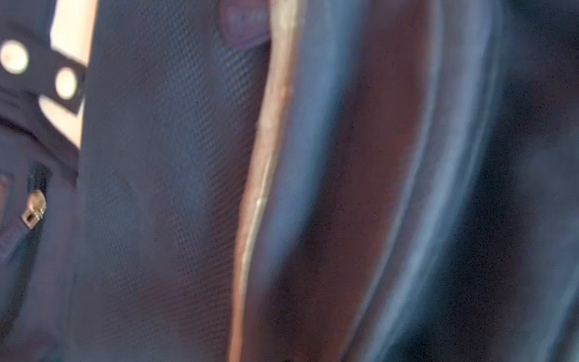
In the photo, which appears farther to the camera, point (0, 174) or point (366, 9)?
point (0, 174)

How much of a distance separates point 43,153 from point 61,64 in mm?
40

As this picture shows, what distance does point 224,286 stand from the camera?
11.1 centimetres

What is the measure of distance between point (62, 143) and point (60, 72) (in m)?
0.029

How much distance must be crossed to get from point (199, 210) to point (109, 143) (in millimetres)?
45

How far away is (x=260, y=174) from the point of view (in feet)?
0.297

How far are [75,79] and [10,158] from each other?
0.181ft

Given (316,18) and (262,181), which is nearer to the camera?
(316,18)

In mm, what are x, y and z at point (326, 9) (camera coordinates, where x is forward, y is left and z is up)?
(64, -8, 32)

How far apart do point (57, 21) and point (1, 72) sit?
3.7cm

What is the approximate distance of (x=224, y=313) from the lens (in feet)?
0.367

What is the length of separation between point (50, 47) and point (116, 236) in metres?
0.085

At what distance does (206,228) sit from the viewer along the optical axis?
11.1 centimetres

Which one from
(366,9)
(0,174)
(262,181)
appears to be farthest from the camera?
(0,174)

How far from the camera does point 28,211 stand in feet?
0.543

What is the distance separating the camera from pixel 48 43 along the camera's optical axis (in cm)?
14.9

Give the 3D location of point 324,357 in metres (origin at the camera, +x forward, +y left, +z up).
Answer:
(0.083, -0.010, -0.045)

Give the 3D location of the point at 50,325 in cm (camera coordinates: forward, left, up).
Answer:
(17.3, 12.6, -7.2)

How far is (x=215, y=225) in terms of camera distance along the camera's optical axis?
0.110 m

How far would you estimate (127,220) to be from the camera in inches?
5.02

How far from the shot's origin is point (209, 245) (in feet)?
0.368

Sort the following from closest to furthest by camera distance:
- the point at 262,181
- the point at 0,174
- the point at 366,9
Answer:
the point at 366,9
the point at 262,181
the point at 0,174
